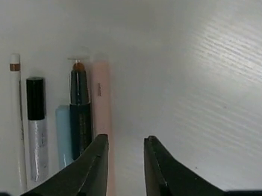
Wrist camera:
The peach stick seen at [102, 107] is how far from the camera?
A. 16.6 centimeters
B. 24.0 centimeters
B.
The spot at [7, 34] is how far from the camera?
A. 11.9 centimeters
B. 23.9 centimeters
B.
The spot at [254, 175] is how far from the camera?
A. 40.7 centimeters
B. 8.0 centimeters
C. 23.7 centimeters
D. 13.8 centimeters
C.
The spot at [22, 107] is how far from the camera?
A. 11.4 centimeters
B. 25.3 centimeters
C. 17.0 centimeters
B.
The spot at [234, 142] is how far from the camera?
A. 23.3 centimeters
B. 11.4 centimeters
A.
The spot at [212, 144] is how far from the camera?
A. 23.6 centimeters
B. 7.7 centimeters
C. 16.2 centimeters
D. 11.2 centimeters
A.
